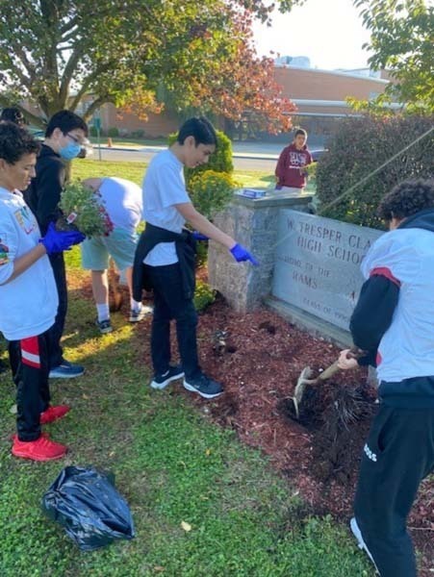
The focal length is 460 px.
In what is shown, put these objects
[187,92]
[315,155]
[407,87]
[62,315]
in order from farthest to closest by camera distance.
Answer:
[315,155] > [187,92] > [407,87] > [62,315]

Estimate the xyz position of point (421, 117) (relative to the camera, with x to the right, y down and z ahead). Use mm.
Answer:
(1536, -1280, 3477)

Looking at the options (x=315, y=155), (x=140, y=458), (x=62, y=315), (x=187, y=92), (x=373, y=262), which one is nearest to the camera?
(x=373, y=262)

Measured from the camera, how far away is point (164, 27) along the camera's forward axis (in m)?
4.94

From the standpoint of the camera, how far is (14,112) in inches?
148

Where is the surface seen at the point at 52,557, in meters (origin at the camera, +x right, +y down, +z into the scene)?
(-0.77, 1.26, 2.17)

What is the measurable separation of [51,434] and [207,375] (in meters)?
1.23

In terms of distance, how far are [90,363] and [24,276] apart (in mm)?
1542

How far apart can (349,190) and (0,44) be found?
145 inches

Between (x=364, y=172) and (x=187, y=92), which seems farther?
(x=187, y=92)

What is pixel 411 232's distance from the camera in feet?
5.43

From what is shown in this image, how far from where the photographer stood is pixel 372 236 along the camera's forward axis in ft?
11.2

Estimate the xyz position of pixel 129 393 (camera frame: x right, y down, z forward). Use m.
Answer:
(-0.66, 0.79, 3.50)

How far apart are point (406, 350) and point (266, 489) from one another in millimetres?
1333

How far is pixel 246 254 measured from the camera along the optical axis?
9.71 feet

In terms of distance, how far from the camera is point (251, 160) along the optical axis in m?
25.8

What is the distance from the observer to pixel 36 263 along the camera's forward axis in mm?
2602

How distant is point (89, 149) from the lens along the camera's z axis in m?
3.51

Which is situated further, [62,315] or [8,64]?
[8,64]

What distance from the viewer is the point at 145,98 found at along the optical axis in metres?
6.80

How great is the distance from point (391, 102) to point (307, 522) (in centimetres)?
434

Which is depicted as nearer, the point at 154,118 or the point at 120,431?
the point at 120,431

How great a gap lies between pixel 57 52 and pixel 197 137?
11.2ft
